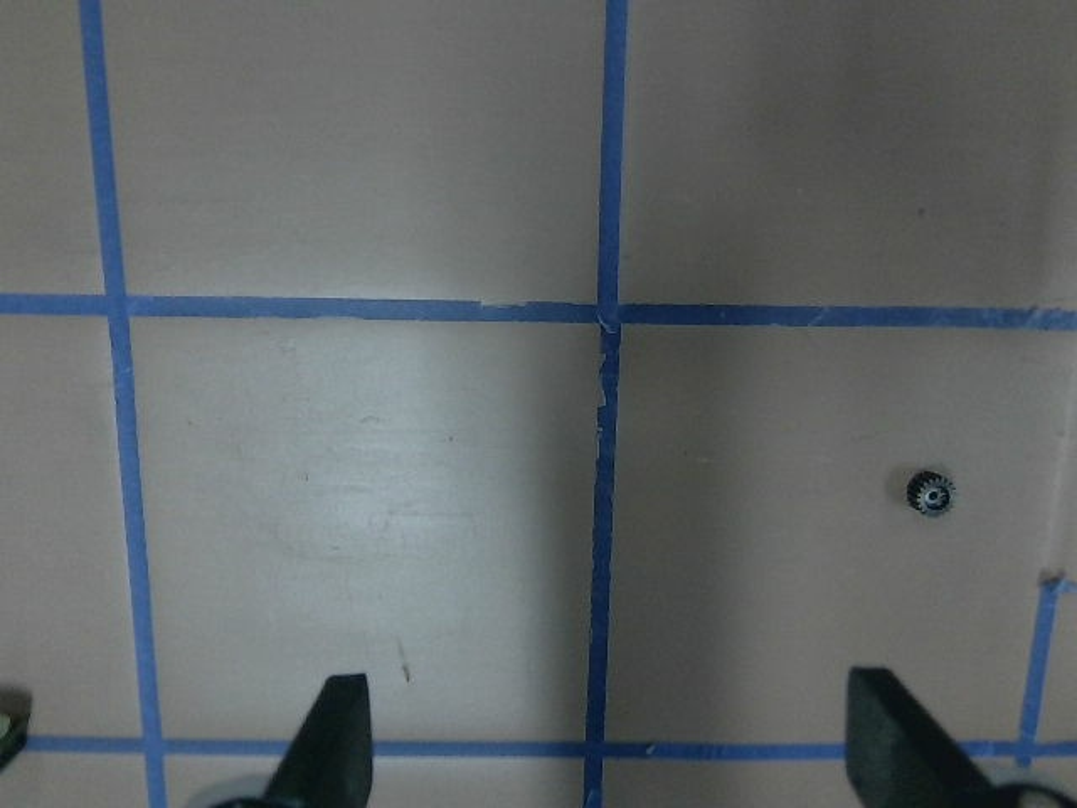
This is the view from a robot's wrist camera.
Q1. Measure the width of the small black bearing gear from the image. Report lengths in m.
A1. 0.024

